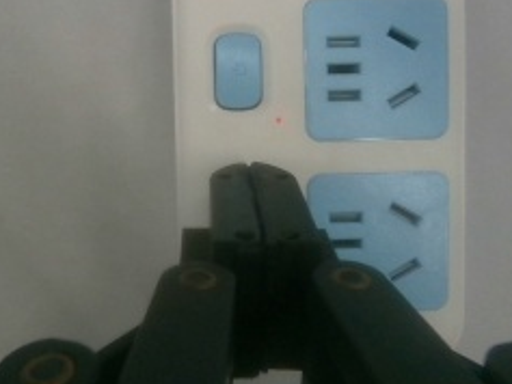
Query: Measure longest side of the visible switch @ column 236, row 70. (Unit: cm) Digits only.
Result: 1.8
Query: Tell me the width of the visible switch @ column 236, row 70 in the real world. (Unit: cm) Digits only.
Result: 1.1
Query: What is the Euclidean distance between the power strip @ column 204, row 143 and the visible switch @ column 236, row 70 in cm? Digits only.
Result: 1.9
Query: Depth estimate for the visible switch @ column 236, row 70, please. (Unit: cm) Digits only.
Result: 11.3
